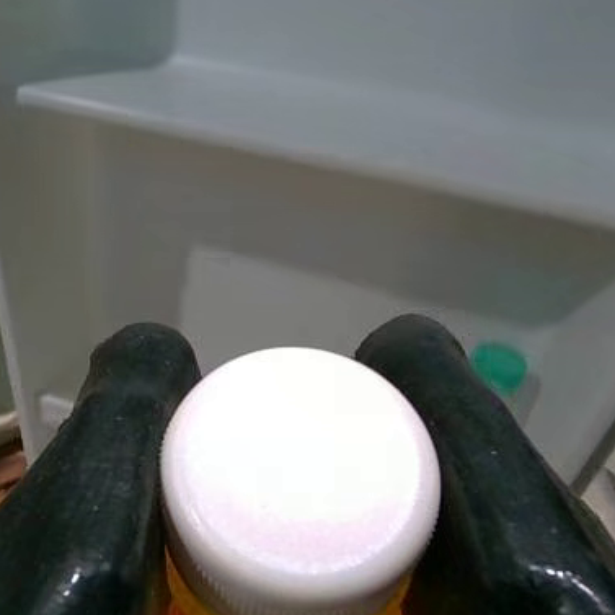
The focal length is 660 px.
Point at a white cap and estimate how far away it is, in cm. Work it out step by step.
Position in the image: (300, 475)
Edges: (214, 613), (371, 370)
Size in pixels = √((371 − 214)² + (613 − 370)²) = 289 px
True size ≈ 3.1 cm
Depth = focal length × true size / size in pixels = 660 × 3.1 / 289 = 7.1 cm
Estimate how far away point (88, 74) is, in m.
0.329
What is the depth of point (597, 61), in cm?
27.1
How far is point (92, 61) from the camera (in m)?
0.334
